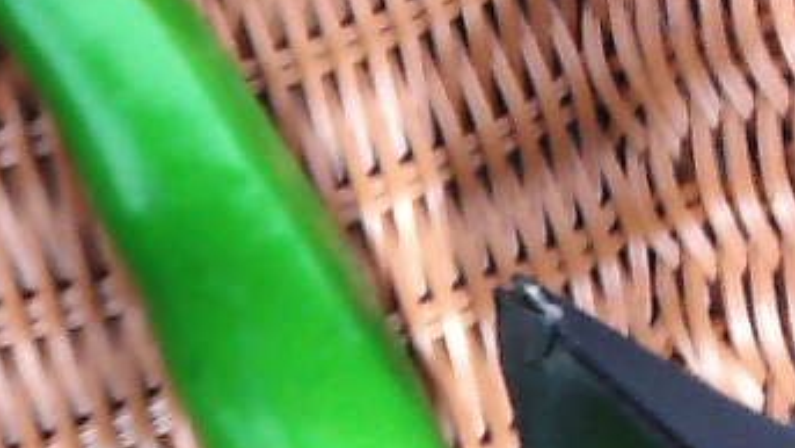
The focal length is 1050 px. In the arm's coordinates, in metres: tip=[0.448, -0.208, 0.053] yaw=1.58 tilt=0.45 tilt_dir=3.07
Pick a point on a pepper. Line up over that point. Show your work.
Pepper: pixel (184, 172)
Spot straight below the gripper: (244, 314)
Gap right in the image ~ -0.007 m
Gap up in the image ~ 0.017 m
Image right, in the arm's axes = (cos(yaw), sin(yaw)) = (cos(1.58), sin(1.58)) = (-0.009, 1.000)
Image up, in the arm's axes = (-sin(yaw), cos(yaw)) = (-1.000, -0.009)
Move = gap right * image right + gap up * image up = -0.007 * (-0.009, 1.000) + 0.017 * (-1.000, -0.009) = (-0.017, -0.007) m
Target = tip + move = (0.448, -0.208) + (-0.017, -0.007) = (0.431, -0.215) m
Distance to move = sqrt((-0.017)**2 + (-0.007)**2) = 0.018 m
Lined up to begin with (within 0.02 m)? 0.018 < 0.02, so yes
